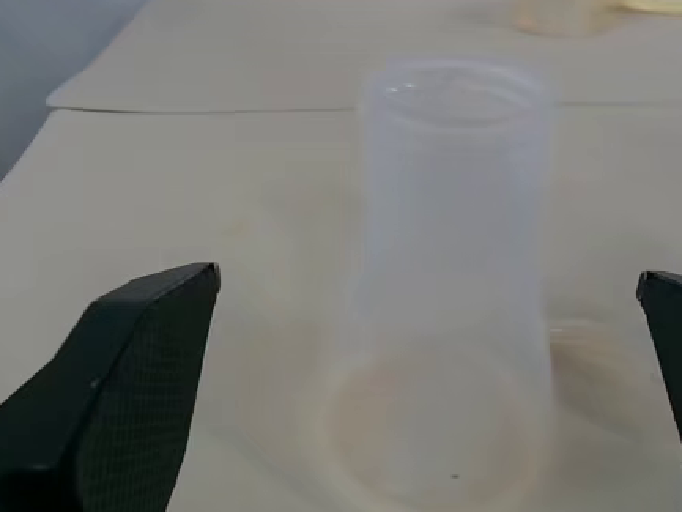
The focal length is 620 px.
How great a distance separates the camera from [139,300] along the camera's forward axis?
0.254 feet

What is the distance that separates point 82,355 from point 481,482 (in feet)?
0.449

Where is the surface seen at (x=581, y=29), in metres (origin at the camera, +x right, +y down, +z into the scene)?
(0.216, -0.205, 0.536)

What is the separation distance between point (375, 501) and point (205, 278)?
10.5cm

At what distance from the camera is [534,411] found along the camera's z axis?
193 millimetres

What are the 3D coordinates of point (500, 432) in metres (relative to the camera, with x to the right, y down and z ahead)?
(0.049, 0.054, 0.188)

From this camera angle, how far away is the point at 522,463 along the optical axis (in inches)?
7.01

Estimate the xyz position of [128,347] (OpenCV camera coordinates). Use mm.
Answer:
(-23, 10, 70)

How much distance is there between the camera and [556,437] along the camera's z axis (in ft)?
0.605

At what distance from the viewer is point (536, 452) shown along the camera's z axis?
0.181m

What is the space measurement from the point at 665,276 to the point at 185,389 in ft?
0.247

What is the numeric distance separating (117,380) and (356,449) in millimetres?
130

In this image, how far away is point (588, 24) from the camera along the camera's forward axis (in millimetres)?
545

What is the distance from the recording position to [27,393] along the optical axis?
6.4 centimetres

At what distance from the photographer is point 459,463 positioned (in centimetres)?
18.0

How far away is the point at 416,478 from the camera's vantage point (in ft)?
0.581
